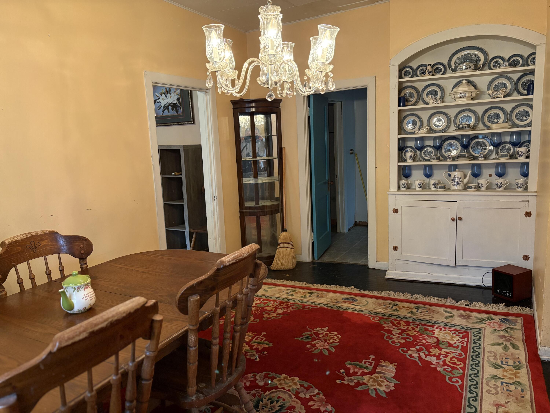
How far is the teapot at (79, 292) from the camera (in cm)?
184.9
